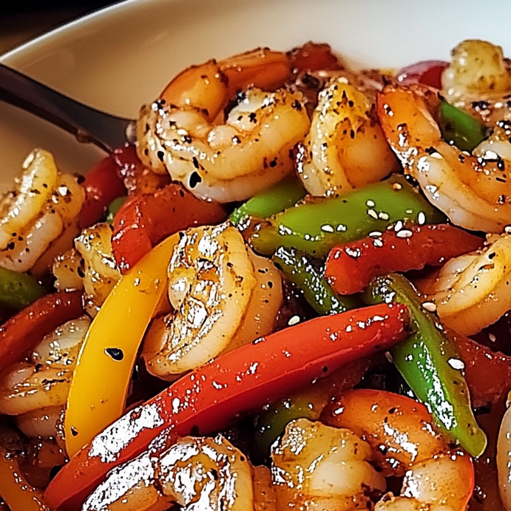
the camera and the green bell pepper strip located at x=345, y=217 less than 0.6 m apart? Yes
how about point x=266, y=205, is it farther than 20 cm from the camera Yes
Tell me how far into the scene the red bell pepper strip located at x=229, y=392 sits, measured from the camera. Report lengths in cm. Somewhere near 29.9 cm.
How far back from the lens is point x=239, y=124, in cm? It's about 34.2 cm away.
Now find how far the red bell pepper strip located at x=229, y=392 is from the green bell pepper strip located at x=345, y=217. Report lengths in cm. ~5.5 cm
